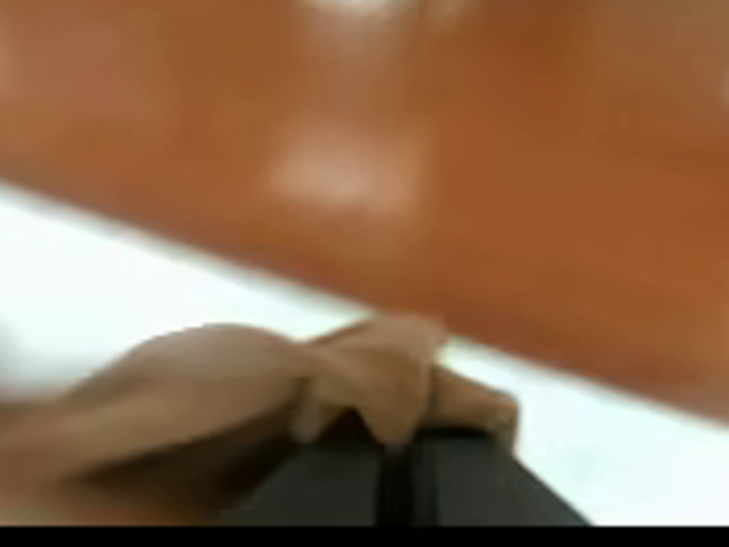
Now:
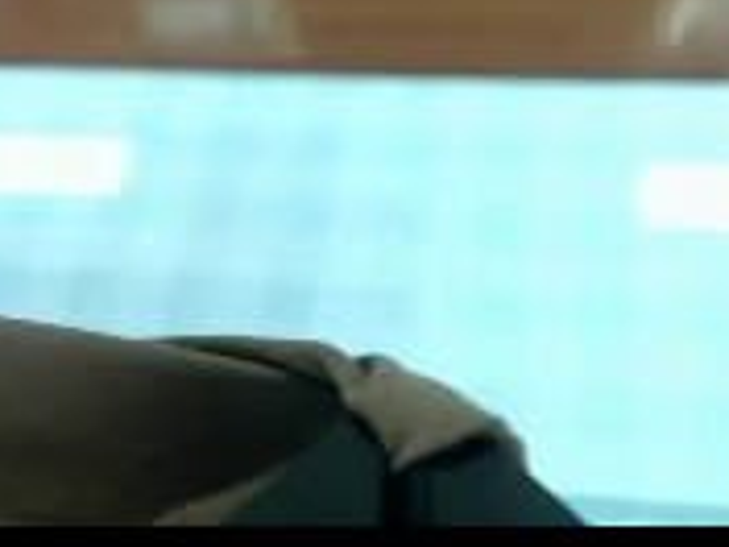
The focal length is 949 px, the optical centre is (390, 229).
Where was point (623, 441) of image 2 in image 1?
out of view
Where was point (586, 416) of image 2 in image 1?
out of view
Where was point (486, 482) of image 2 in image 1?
on the gripper
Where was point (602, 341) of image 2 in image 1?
out of view
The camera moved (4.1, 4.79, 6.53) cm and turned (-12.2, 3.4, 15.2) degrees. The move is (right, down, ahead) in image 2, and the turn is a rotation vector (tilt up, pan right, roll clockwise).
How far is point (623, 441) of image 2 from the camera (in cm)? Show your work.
Same point in image 1: out of view, so can't triangulate
Depth ≈ 63.5 cm
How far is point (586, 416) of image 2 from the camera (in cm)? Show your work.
Same point in image 1: out of view, so can't triangulate
Depth ≈ 64.8 cm
